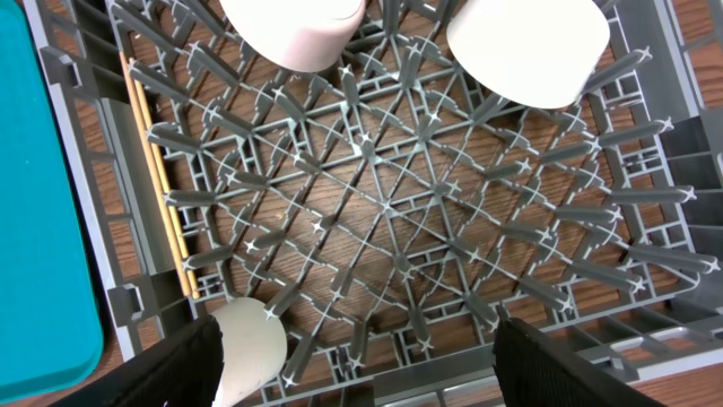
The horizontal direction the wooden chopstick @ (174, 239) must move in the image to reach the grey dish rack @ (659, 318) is right.
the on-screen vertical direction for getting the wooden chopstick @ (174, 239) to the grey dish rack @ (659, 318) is down
